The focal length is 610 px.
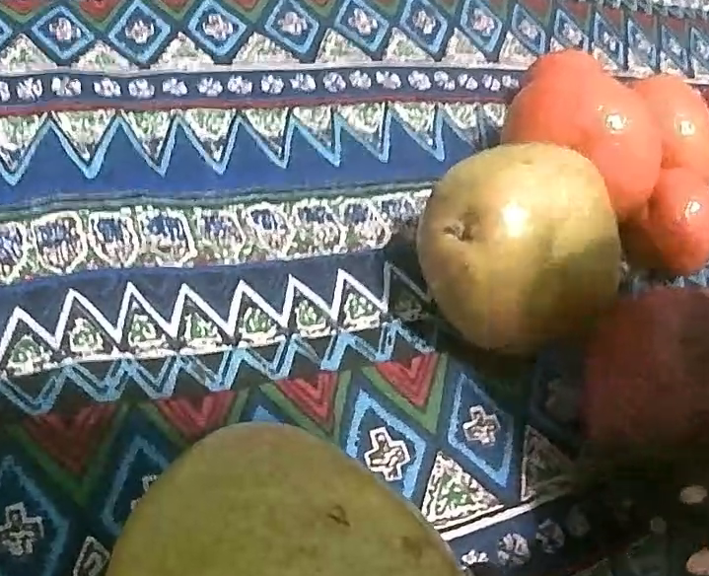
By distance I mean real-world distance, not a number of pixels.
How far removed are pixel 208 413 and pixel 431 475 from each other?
2.70 inches

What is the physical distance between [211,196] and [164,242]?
0.030 m

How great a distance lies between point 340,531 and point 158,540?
2.7 centimetres

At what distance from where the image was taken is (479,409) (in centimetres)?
19.4

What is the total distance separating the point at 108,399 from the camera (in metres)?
0.147

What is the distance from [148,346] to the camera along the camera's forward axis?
163mm

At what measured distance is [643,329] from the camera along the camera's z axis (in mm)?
163

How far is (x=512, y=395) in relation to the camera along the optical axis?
20.1 cm

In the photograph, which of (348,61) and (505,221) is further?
(348,61)

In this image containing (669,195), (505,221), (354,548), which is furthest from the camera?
(669,195)

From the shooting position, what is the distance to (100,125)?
0.670ft

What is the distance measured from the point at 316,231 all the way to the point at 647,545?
159 mm

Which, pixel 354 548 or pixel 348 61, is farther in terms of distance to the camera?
pixel 348 61

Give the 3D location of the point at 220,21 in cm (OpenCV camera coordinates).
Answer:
(-5.9, -12.9, 26.2)

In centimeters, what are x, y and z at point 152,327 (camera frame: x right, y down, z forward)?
(-5.8, 1.0, 16.7)

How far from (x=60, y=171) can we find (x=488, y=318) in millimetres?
146

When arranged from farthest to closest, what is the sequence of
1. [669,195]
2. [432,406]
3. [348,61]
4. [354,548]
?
[348,61] → [669,195] → [432,406] → [354,548]

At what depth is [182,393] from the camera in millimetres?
160

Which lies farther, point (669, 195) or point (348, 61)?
point (348, 61)

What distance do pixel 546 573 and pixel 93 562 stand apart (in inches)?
5.17

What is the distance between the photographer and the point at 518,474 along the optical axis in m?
0.183

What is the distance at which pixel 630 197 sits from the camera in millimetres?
223

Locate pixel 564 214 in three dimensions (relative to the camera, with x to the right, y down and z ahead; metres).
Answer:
(0.060, -0.023, 0.165)
